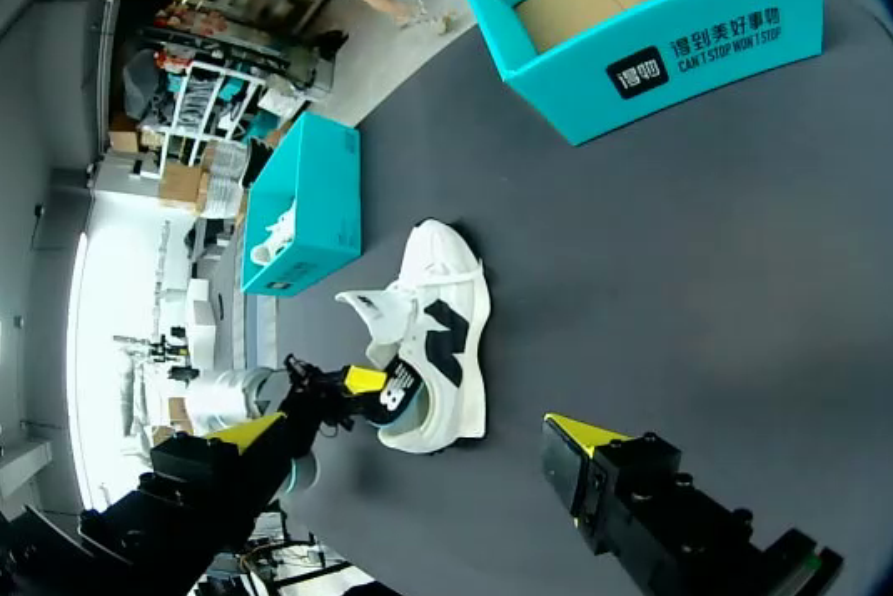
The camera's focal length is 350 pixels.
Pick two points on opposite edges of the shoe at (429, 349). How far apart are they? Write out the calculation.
Actual size ≈ 23.1 cm
Endpoints: (402, 261), (457, 438)
Apparent size = sqrt((457 - 402)^2 + (438 - 261)^2) = 185 px
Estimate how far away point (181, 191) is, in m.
2.261
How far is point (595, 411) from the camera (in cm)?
30.5
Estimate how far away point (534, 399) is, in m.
0.360
